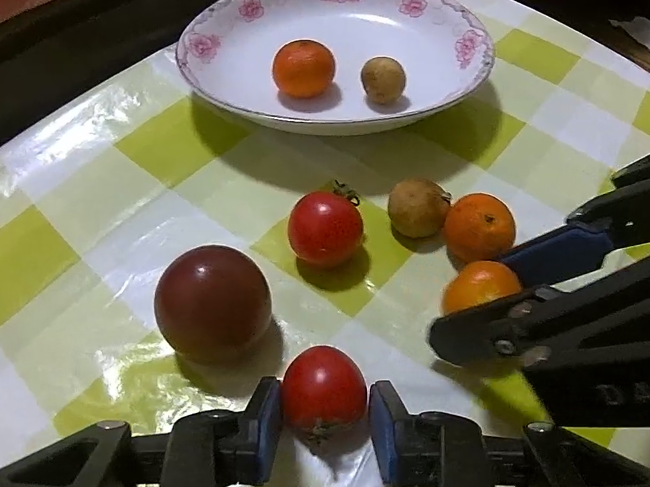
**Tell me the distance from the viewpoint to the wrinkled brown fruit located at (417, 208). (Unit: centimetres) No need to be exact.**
20 centimetres.

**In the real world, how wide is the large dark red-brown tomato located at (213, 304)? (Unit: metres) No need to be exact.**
0.04 metres.

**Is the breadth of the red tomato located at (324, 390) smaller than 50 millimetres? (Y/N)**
Y.

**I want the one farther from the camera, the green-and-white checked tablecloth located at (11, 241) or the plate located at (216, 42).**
The plate.

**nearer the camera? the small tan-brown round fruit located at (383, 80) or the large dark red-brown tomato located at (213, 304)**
The large dark red-brown tomato.

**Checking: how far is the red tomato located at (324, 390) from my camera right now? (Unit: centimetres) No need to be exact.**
14 centimetres.

